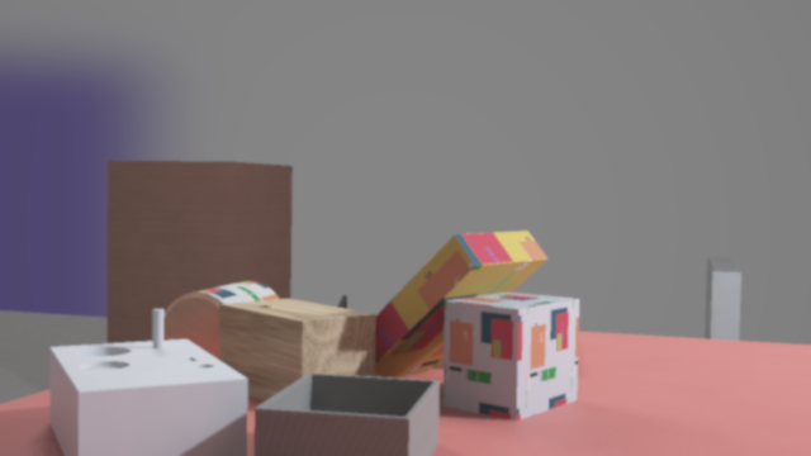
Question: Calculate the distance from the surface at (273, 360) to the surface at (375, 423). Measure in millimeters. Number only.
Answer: 218

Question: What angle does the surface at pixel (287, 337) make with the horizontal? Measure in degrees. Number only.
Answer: 90

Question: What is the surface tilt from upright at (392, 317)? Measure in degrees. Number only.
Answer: 0

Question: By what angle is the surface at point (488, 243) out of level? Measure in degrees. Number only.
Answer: 48

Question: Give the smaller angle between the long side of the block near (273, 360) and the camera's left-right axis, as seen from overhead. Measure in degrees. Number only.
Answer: 49

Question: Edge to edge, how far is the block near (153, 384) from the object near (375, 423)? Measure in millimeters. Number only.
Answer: 15

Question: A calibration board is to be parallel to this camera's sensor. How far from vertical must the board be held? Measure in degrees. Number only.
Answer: 2

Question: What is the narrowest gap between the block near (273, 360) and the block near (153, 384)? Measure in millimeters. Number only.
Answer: 60

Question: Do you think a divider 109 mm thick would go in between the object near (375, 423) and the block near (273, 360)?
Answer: No.

